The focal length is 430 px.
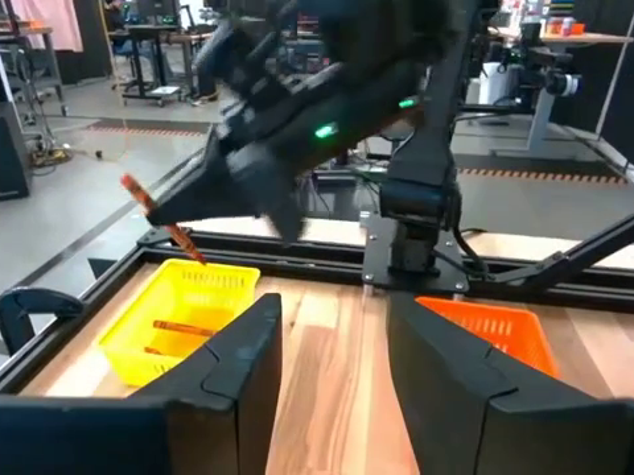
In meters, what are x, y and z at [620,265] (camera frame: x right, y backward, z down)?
(0.412, -0.593, 0.039)

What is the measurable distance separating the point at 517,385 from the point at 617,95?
15.499 ft

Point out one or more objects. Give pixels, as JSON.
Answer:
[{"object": "yellow mesh tray", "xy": [185, 310]}]

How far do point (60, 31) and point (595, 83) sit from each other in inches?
221.00

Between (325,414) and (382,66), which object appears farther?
(325,414)

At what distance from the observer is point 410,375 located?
0.286 feet

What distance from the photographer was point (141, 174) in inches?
134.03

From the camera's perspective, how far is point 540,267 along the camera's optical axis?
510 millimetres

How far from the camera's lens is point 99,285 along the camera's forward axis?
1.666 feet

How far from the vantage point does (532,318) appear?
0.409 metres

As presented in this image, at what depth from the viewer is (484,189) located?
317.2cm

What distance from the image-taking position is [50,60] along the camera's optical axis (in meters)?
4.783

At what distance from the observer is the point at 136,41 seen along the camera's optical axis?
17.181ft

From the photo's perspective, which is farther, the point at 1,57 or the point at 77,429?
the point at 1,57

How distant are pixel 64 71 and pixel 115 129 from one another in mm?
1592

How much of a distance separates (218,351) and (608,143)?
15.578 ft

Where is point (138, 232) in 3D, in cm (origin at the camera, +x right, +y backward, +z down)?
(-108.2, -253.4, -2.8)

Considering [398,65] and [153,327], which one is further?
[153,327]
